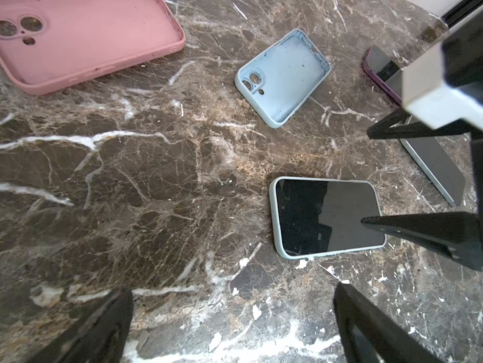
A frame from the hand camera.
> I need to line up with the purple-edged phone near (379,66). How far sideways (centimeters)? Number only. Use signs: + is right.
24.6
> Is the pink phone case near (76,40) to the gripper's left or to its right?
left
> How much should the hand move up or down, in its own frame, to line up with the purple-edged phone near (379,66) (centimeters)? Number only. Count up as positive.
9.6
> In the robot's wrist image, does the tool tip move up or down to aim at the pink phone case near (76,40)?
up
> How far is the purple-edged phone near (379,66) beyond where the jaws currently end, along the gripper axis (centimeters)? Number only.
31.7
